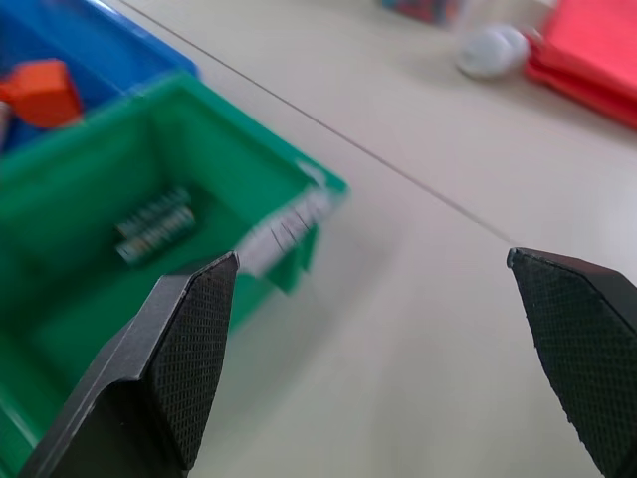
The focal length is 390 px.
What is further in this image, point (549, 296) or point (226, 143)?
point (226, 143)

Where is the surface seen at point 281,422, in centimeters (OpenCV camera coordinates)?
(-1.5, 8.6, 18.3)

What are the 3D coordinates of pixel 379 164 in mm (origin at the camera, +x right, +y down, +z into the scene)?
(49, -55, 292)

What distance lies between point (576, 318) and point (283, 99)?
28.4 cm

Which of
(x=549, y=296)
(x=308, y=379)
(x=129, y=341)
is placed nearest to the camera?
(x=129, y=341)

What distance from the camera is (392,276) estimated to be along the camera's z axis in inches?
9.30

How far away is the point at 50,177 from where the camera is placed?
0.18m

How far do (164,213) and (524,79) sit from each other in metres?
0.36

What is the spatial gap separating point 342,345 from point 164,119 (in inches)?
6.15

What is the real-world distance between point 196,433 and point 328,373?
137mm

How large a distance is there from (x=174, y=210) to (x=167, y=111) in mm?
57

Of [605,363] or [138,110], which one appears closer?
[605,363]

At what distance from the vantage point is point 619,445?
0.210 ft

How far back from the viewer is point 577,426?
7.5 cm

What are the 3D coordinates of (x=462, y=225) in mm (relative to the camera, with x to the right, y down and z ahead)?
(103, -9, 270)

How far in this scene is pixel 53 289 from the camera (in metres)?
0.21

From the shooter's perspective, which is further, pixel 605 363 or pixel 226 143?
pixel 226 143

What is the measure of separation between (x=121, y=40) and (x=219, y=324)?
0.25 metres

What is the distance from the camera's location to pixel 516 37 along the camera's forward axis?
36.2 cm

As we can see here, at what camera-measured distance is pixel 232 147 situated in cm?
21.0

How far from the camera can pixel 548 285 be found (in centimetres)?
8.5

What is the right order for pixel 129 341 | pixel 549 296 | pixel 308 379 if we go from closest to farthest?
pixel 129 341
pixel 549 296
pixel 308 379

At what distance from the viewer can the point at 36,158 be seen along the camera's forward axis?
0.18m
